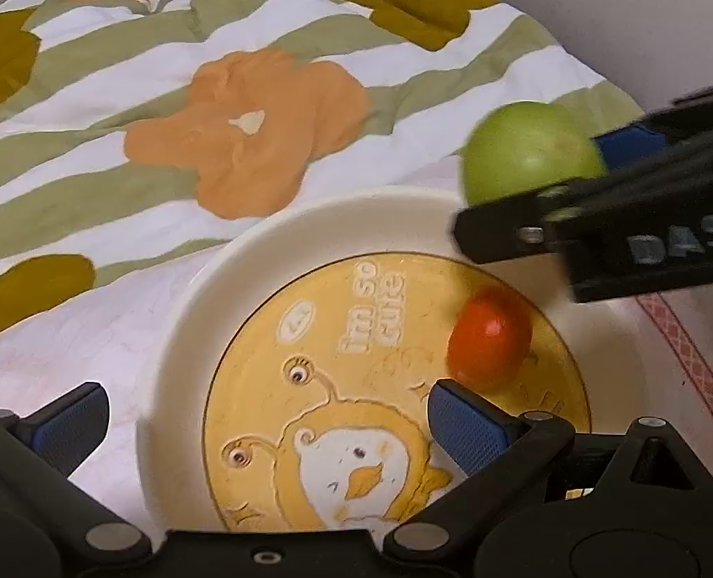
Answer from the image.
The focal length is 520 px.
[request] How far does the spot at pixel column 281, row 459 lie from the point of view of this shot?
1. 20 centimetres
2. 14 centimetres
[reply] 1
[request] Q: distance between the spot at pixel column 281, row 459 and the spot at pixel column 390, row 346?
1. 7 centimetres
2. 3 centimetres
[reply] 1
[request] What is the distance between the camera and the spot at pixel column 579, row 308?
1. 22 centimetres
2. 13 centimetres
[reply] 1
[request] Find the distance between the spot at pixel column 390, row 346 and the camera.
1. 16 centimetres
2. 22 centimetres
[reply] 2
[request] From the camera's point of view, which is nearer: the spot at pixel column 289, row 357 or the spot at pixel column 138, row 71?
1. the spot at pixel column 289, row 357
2. the spot at pixel column 138, row 71
[reply] 1
[request] Between the spot at pixel column 579, row 308 and the spot at pixel column 289, row 357, how far is it?
1. 67 centimetres
2. 13 centimetres
3. 39 centimetres
4. 22 centimetres
[reply] 2
[request] Relative to the camera, is the spot at pixel column 75, row 512 farther off than the spot at pixel column 396, row 123?
1. Yes
2. No
[reply] 2
[request] how far is it the spot at pixel column 396, row 123 to the spot at pixel column 138, row 71
1. 65 centimetres
2. 33 centimetres
[reply] 2
